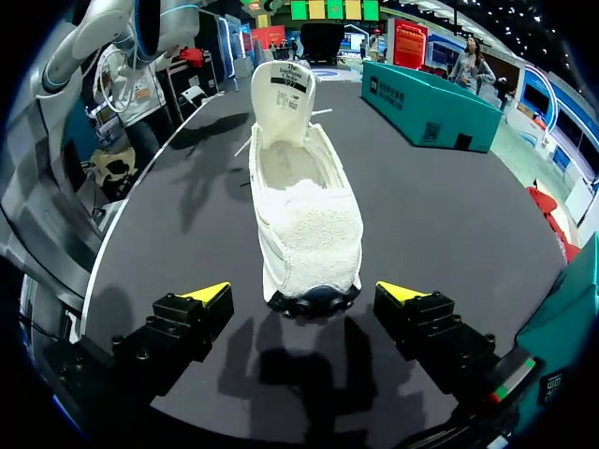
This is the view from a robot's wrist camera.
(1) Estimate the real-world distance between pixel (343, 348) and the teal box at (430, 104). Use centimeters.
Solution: About 41.3 cm apart.
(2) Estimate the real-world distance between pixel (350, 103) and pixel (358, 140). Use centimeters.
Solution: About 26.4 cm apart.
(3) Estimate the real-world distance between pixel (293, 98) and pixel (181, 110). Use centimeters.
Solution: About 204.9 cm apart.
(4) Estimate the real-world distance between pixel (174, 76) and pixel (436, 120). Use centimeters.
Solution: About 220.0 cm apart.
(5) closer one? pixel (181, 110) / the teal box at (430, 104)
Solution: Pretty sure it's the teal box at (430, 104).
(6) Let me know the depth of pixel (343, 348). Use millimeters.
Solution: It's 143 mm away.
